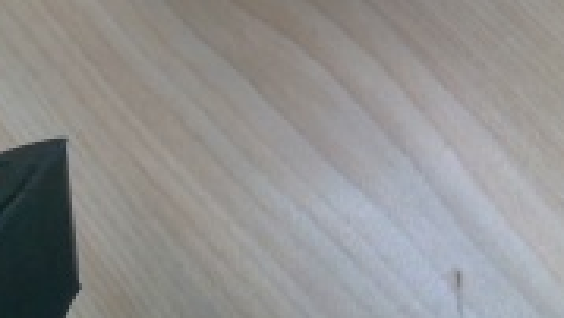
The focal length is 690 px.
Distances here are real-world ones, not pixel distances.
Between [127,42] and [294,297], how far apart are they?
78 millimetres

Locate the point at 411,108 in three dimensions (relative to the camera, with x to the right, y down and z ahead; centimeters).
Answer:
(3.6, -1.4, 19.0)

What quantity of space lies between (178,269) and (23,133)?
50mm

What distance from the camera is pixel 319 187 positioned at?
0.579 ft

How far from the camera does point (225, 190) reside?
6.72 inches

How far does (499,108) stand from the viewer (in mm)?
197

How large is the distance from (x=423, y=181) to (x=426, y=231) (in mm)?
14

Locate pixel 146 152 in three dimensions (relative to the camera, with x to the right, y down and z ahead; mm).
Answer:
(-34, -2, 169)

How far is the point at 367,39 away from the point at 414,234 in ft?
0.187

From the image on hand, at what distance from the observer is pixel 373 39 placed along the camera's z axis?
19.5cm

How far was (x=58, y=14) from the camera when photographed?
0.577ft

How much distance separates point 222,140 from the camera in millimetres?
175

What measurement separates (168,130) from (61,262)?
0.086m

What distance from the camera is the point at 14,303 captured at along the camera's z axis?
7.5 cm

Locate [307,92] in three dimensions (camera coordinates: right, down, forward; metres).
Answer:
(0.007, -0.018, 0.185)

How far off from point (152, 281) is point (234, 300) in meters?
0.020

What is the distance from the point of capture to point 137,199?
16.5 cm

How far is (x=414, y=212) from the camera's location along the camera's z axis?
180 mm
